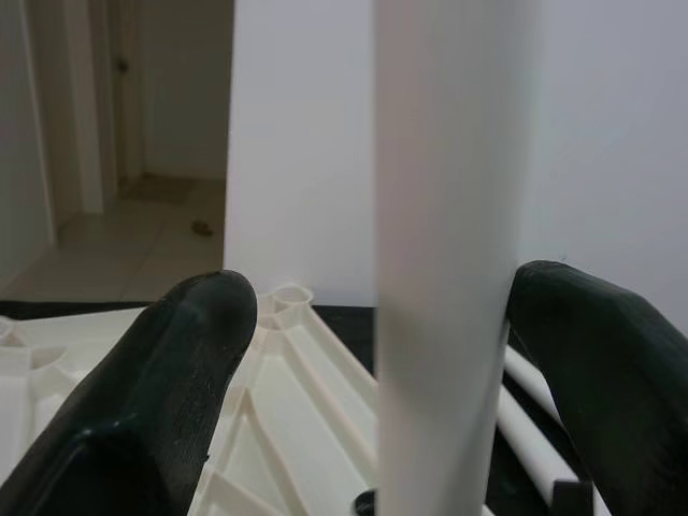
Q1. Between pixel (260, 423) and pixel (195, 371), what's closest to the camera?
A1. pixel (195, 371)

